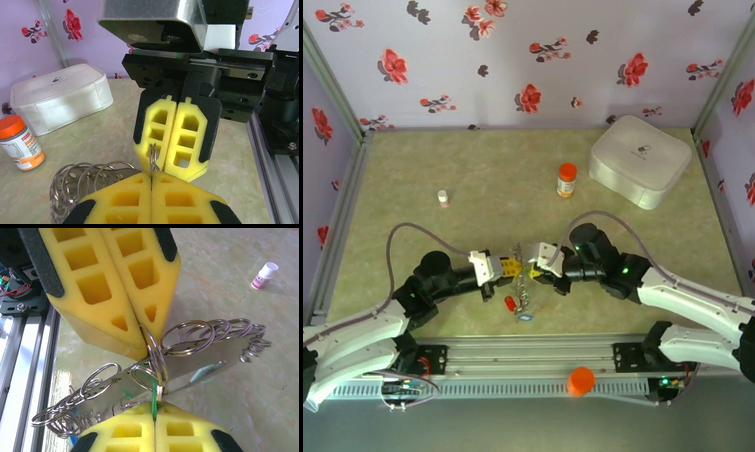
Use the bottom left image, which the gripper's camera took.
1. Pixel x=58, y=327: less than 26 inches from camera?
yep
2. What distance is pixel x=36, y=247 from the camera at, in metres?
0.06 metres
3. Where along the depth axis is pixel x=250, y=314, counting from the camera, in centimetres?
35 centimetres
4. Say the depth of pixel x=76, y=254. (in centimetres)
7 centimetres
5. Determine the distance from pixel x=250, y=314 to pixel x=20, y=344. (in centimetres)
40 centimetres
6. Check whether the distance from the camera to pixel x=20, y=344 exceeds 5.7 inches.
yep
